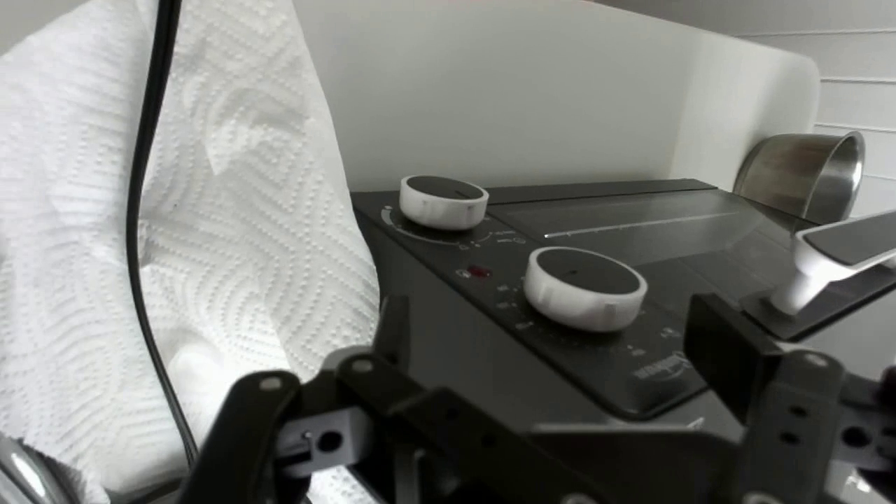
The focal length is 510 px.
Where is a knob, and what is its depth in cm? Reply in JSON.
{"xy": [586, 291], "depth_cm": 17.2}
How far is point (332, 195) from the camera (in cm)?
21.6
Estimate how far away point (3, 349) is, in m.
0.182
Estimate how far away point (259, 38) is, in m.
0.210
